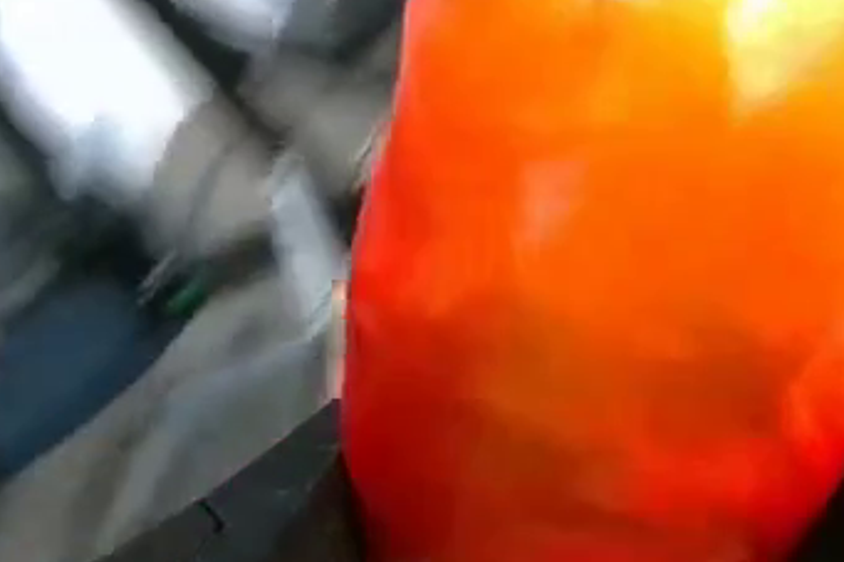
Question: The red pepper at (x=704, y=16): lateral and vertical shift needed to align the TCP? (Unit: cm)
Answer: right by 1, then up by 5

